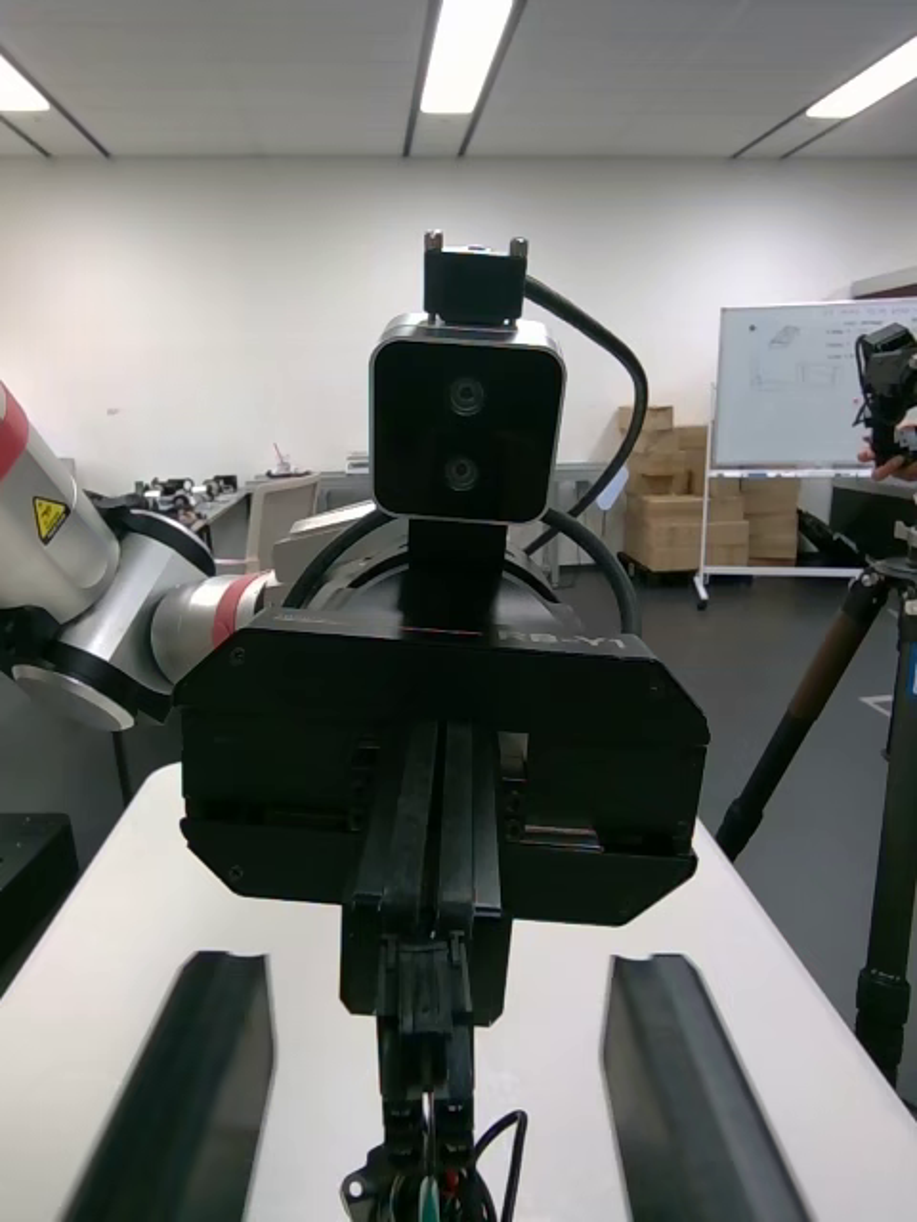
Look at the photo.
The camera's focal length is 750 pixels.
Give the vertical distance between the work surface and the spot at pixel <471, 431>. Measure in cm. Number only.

49.8

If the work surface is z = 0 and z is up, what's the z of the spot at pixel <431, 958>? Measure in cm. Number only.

43.0

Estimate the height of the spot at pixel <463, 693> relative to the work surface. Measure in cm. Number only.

44.4

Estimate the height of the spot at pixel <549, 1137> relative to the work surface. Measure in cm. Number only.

0.0

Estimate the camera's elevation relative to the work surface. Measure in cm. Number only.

50.6

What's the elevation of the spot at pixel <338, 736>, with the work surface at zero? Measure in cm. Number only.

43.5

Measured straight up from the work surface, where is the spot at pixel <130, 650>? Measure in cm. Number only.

38.3

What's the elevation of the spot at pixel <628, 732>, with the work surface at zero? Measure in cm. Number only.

43.4

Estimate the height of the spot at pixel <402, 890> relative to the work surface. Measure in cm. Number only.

43.7

